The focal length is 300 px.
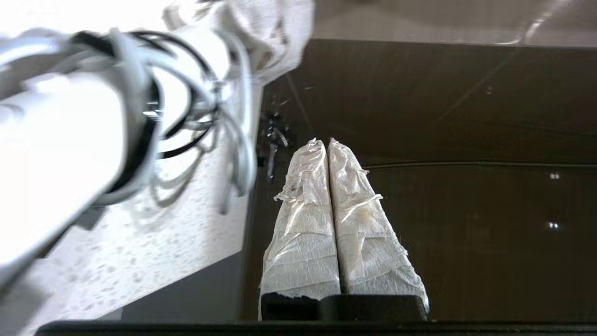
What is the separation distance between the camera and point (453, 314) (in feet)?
3.639

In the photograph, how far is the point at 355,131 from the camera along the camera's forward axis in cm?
83.9

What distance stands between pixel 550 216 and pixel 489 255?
26.0cm

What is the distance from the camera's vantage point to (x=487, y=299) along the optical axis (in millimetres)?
1098

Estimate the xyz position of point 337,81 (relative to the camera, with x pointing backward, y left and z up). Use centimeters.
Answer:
(-51.3, -6.5, 14.8)

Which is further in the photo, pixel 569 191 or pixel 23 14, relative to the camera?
pixel 569 191

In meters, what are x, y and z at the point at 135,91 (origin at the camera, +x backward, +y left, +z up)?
(-0.092, 0.050, 0.024)

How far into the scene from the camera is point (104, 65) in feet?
0.316

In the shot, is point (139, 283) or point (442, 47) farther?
point (442, 47)

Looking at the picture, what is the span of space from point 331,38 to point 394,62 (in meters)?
0.104

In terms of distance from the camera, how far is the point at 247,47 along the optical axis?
8.88 inches

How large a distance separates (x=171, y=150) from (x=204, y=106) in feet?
0.248

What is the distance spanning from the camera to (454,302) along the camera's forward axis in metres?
1.114

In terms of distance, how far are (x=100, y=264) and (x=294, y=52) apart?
203mm

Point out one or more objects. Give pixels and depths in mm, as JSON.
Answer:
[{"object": "speckled desk", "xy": [154, 261], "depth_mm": 198}, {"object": "hair dryer", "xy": [60, 153], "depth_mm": 77}]

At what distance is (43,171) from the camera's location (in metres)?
0.074

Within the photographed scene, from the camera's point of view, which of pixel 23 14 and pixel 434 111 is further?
pixel 434 111

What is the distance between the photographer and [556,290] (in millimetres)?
1069
